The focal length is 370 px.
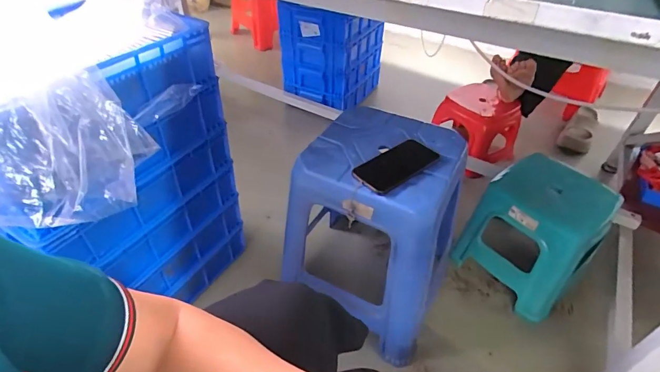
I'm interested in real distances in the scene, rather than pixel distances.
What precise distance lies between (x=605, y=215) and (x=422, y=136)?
46.1 cm

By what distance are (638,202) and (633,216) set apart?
0.102 m

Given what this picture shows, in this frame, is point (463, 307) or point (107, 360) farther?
point (463, 307)

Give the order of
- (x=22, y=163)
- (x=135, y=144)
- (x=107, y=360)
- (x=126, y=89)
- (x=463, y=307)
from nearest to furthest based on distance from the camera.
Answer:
1. (x=107, y=360)
2. (x=22, y=163)
3. (x=135, y=144)
4. (x=126, y=89)
5. (x=463, y=307)

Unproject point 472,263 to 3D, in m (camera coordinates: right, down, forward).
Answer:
(0.385, 0.209, 1.004)

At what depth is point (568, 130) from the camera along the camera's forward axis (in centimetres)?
142.6

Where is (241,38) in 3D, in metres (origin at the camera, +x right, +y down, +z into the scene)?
(-0.592, -0.985, 2.475)

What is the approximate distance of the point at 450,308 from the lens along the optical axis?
0.964m

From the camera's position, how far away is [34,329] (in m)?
0.239

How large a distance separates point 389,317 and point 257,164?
3.749 feet

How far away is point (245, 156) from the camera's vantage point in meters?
1.762

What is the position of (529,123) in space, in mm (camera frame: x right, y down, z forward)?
(918, -287, 1706)

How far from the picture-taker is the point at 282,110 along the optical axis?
1.562 meters

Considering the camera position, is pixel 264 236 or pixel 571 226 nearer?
pixel 571 226

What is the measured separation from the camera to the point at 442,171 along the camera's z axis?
26.57 inches

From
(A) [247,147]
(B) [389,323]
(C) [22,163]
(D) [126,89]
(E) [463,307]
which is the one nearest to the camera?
(C) [22,163]

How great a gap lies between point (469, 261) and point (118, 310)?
2.998 ft

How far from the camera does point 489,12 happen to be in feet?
1.189

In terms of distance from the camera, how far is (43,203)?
0.451 metres

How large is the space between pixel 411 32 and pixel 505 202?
1719 millimetres

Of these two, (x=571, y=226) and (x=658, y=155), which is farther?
(x=658, y=155)

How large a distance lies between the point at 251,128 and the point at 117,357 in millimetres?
1509

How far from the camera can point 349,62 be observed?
1466mm
